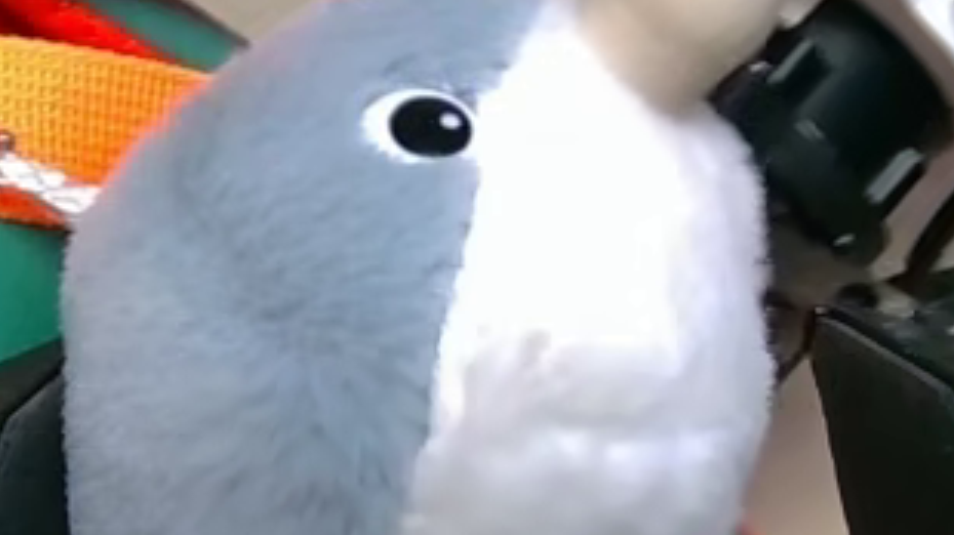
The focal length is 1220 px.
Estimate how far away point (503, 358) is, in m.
0.09
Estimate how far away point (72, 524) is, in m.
0.10
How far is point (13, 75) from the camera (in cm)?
13.3
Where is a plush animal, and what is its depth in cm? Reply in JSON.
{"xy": [404, 431], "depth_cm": 8.8}
